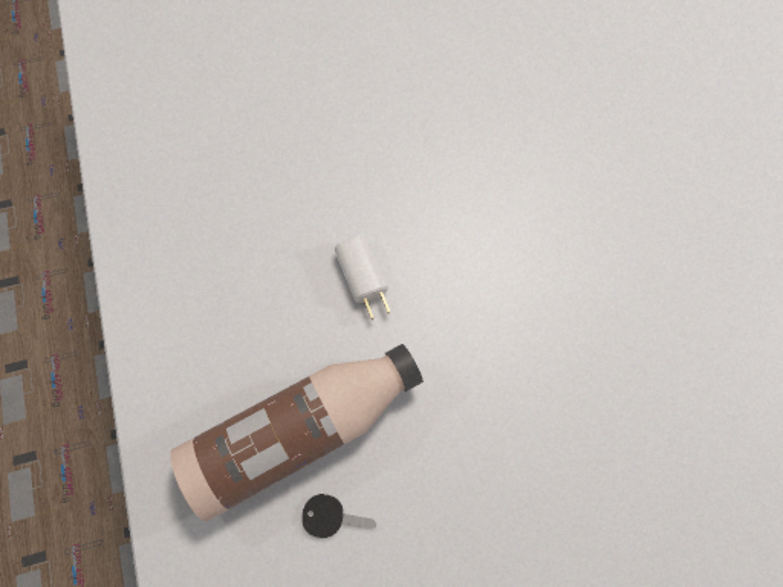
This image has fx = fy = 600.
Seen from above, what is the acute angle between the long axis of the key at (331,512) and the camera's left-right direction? 11 deg
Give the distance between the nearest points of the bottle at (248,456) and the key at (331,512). 2 centimetres
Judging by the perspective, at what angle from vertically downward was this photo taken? 18 deg
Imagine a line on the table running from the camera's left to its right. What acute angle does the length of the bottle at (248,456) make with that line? 29 deg
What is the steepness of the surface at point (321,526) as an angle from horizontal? 0 deg
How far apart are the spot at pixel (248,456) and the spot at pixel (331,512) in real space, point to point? 7 centimetres
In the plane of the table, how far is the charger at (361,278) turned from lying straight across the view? 68 deg
